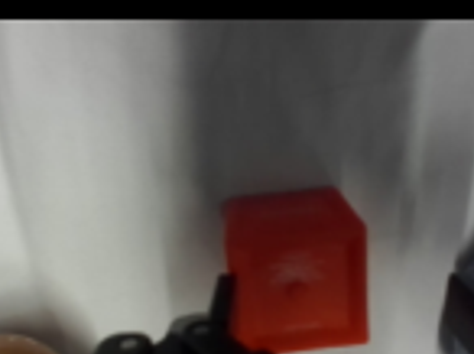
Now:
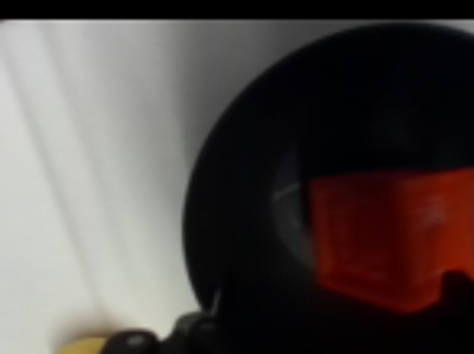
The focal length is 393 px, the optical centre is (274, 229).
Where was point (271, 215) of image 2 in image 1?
out of view
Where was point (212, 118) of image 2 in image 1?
out of view
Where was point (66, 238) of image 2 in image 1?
out of view
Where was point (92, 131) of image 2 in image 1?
out of view
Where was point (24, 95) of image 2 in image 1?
out of view
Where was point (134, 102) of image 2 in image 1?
out of view
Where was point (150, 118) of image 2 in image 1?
out of view
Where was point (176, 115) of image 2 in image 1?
out of view
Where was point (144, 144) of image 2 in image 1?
out of view
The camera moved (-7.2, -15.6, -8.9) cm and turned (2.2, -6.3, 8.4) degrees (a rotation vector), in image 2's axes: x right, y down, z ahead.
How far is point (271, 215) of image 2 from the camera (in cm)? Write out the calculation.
Match in image 1: out of view, so can't triangulate
Estimated depth ≈ 23.3 cm
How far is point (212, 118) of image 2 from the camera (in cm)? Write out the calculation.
Match in image 1: out of view, so can't triangulate
Estimated depth ≈ 21.8 cm
